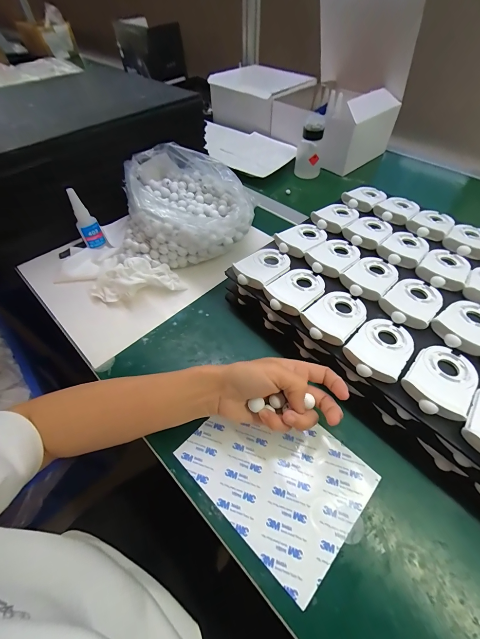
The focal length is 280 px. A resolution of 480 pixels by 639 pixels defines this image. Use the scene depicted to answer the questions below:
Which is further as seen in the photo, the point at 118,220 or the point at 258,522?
the point at 118,220

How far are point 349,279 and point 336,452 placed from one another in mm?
213

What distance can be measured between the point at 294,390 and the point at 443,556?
0.197 m

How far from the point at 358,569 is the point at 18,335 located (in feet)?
4.039

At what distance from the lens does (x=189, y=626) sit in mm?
315

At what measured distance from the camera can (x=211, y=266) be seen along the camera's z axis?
0.497m

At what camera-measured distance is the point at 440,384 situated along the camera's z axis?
284mm

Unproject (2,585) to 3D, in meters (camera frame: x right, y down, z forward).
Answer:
(-0.177, 0.198, 0.210)

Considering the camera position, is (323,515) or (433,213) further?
(433,213)

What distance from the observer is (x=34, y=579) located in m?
0.227

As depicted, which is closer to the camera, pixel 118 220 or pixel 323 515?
pixel 323 515

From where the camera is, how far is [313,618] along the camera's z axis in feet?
0.756

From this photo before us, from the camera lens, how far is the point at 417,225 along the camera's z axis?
1.474 ft

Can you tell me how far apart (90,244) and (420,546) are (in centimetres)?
60.1

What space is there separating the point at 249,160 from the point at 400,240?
0.418 meters

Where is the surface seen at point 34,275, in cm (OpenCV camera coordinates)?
(-34.1, -7.3, 46.7)

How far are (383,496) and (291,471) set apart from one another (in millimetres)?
92

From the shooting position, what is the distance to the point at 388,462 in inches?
11.93

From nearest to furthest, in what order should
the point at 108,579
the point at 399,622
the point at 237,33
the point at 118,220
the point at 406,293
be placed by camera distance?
the point at 399,622, the point at 108,579, the point at 406,293, the point at 118,220, the point at 237,33

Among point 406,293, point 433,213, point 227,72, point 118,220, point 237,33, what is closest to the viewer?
point 406,293

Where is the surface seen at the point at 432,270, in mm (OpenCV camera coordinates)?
(262, -67, 384)

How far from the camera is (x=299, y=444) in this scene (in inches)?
12.30

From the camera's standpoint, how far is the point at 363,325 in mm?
335
